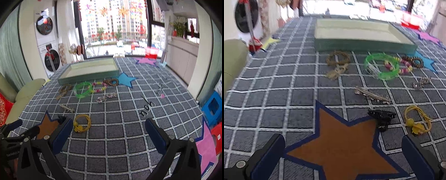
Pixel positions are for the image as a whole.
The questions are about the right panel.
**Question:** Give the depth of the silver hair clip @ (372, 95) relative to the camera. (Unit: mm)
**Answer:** 221 mm or so.

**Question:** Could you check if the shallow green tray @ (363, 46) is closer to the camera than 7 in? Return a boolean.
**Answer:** false

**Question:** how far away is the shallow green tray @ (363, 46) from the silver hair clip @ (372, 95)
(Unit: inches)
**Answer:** 6.3 in

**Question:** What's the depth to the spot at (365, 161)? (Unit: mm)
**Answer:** 149 mm or so.

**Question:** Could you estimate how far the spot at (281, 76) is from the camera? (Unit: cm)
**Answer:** Close to 25.7 cm.

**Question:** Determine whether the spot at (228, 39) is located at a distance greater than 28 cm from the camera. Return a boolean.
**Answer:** true

